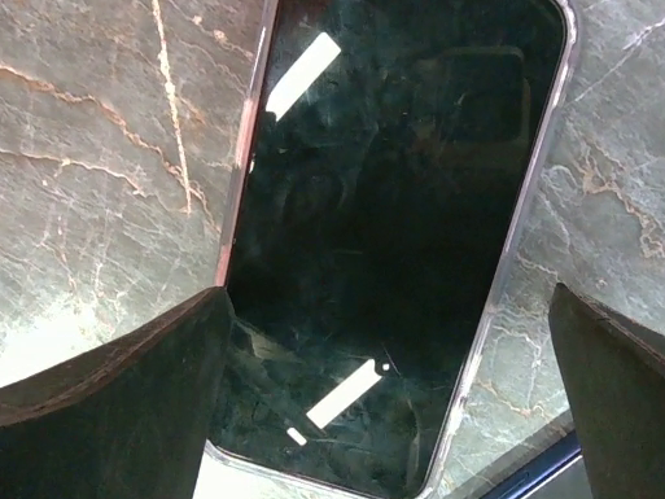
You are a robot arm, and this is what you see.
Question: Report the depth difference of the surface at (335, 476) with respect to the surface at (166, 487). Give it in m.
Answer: 0.06 metres more distance.

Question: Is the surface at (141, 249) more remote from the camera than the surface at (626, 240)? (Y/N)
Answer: Y

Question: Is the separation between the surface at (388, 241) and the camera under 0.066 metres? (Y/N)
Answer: N

